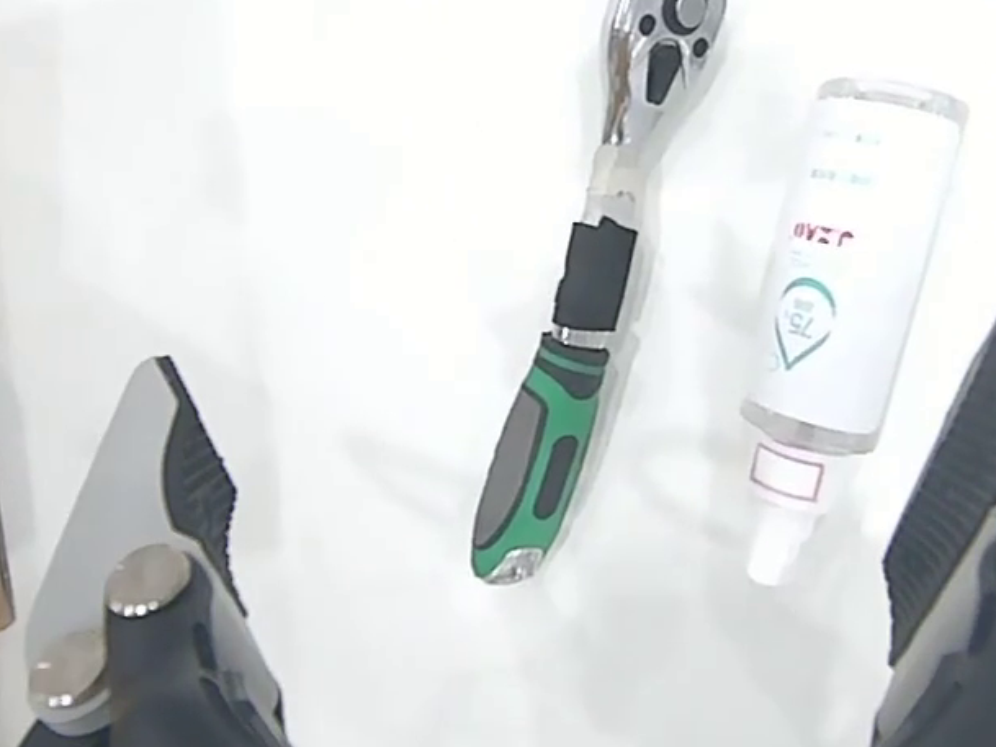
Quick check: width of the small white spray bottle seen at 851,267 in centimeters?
around 3.9 centimetres
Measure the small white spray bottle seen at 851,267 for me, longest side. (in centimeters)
around 14.7 centimetres
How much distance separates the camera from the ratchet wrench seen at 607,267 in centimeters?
around 23.6 centimetres
